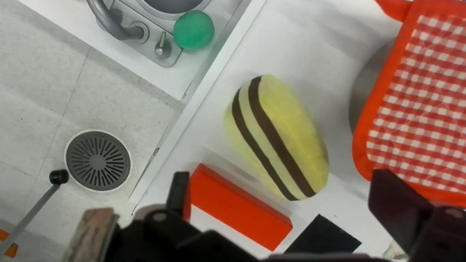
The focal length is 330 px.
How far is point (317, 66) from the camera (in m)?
0.241
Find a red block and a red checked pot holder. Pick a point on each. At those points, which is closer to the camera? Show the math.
Red block: pixel (240, 206), depth ≈ 27.0 cm
Red checked pot holder: pixel (443, 106), depth ≈ 19.2 cm
Compare the depths: 19.2 < 27.0
Answer: red checked pot holder
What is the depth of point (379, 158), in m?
0.198
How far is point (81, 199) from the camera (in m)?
1.258
